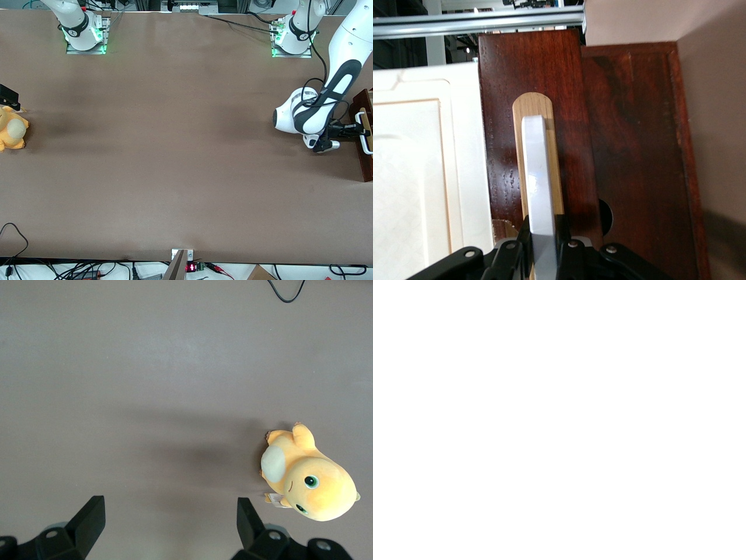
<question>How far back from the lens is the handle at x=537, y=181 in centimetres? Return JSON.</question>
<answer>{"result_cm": 13.7}</answer>
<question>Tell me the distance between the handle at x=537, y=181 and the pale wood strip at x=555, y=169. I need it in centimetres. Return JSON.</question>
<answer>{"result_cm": 2.2}</answer>
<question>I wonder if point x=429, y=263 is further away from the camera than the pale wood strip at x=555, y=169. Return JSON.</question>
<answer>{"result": true}</answer>
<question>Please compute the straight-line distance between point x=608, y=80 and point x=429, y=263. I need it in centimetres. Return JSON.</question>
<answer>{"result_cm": 24.5}</answer>
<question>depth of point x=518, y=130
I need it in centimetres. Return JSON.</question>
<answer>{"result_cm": 16.6}</answer>
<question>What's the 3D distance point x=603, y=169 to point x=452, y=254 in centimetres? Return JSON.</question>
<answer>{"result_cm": 14.9}</answer>
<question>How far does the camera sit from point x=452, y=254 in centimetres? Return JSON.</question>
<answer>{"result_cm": 10.6}</answer>
